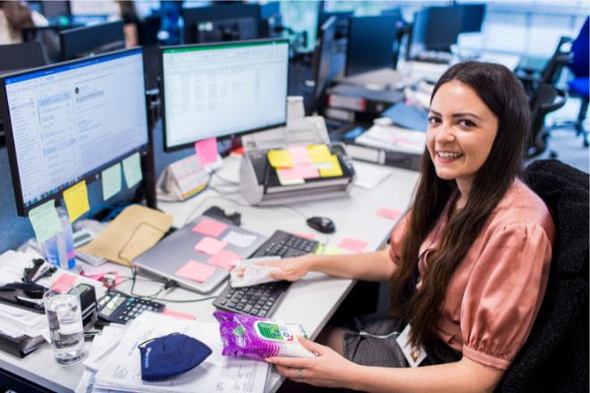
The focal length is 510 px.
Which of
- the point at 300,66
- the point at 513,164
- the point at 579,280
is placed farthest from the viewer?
the point at 300,66

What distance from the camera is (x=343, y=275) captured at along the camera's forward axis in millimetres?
1422

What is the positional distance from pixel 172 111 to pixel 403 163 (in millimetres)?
1059

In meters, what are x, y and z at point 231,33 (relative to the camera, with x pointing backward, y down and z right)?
(-2.91, -0.92, -0.36)

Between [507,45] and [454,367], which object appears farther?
[507,45]

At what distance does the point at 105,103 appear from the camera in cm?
136

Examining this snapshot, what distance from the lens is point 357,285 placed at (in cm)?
179

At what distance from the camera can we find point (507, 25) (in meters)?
6.30

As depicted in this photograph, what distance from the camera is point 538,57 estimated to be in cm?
616

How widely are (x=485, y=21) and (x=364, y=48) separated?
13.8ft

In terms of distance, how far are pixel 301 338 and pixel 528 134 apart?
2.20ft

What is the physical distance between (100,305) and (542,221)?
99cm

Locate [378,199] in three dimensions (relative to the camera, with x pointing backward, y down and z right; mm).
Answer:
(-1922, 12, 313)

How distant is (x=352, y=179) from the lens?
1.88 m

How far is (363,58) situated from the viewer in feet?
9.63

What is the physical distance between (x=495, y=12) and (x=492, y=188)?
6.02 meters

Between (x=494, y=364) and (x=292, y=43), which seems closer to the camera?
(x=494, y=364)

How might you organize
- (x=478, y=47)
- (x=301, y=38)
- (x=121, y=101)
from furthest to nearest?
(x=478, y=47) > (x=301, y=38) > (x=121, y=101)

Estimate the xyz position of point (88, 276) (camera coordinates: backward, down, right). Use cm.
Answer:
(-135, 21, -54)

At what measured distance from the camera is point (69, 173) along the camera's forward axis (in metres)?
1.29

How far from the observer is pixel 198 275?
1.34 metres

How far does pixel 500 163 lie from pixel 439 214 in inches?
11.7

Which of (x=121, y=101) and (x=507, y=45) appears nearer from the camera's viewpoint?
(x=121, y=101)
